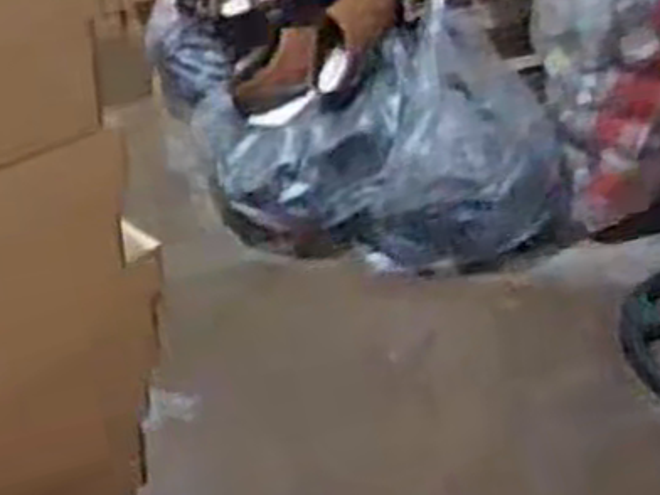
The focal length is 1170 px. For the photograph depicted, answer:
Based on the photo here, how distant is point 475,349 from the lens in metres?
1.736

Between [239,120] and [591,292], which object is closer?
[591,292]

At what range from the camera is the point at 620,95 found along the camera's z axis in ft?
6.194

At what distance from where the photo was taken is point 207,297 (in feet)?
8.410

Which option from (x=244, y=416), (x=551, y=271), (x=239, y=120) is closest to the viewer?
(x=244, y=416)

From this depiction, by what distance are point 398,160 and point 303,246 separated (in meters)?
0.223

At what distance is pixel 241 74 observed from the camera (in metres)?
2.147

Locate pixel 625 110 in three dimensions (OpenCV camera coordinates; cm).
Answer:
(48.9, -22.7, 188.6)

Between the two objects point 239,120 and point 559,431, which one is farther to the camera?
point 239,120

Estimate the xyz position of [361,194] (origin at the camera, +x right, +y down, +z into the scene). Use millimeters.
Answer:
(55, -90, 1980)

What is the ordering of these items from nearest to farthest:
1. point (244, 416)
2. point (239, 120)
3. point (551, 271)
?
point (244, 416) < point (551, 271) < point (239, 120)

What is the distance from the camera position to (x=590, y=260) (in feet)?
6.145

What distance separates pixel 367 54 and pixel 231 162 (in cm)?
30.4

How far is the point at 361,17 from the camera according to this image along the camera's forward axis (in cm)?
200.4

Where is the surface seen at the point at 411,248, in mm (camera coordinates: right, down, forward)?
(142, 1, 2005)

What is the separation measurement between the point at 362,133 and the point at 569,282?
0.419 meters

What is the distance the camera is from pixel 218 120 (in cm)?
218.7

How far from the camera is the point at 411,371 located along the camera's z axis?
170.6 centimetres

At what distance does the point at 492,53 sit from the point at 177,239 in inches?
38.93

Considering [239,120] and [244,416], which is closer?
[244,416]

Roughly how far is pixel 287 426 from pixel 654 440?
515 millimetres

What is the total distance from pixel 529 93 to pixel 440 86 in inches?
8.57

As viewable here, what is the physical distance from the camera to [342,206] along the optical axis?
1986mm
